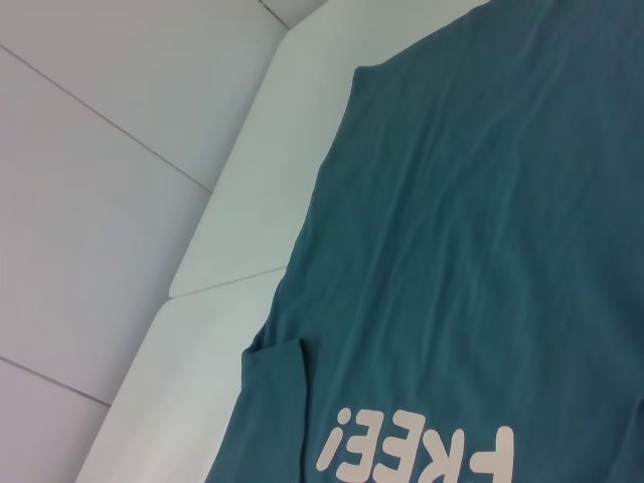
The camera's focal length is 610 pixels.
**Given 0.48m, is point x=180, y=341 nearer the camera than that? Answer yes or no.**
No.

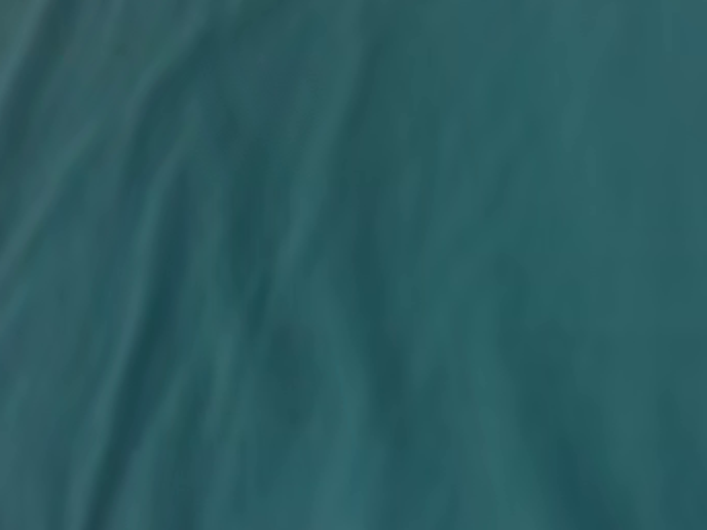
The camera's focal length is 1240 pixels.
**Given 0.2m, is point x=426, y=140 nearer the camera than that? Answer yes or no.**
No.

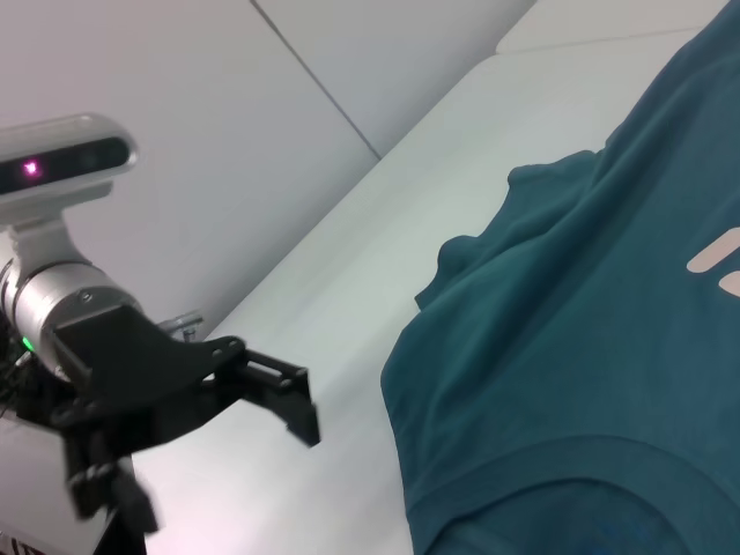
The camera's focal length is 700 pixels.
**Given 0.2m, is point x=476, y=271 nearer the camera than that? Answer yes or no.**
No.

